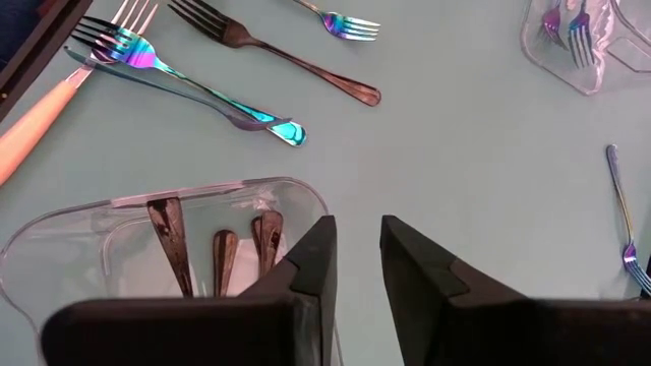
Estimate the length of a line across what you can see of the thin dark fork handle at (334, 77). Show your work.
Actual span: about 13.0 cm
Opposite edges: (260, 41), (379, 100)
Span in the image = sqrt((379 - 260)^2 + (100 - 41)^2) = 133 px
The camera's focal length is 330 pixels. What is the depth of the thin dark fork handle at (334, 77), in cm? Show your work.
Depth = focal length * actual span / span in the image = 330 * 13.0 / 133 = 32.3 cm
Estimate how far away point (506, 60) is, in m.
0.401
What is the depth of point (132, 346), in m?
0.036
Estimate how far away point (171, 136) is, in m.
0.278
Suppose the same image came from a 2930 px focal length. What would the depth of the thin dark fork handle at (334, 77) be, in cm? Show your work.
Depth = focal length * actual span / span in the image = 2930 * 13.0 / 133 = 286.4 cm
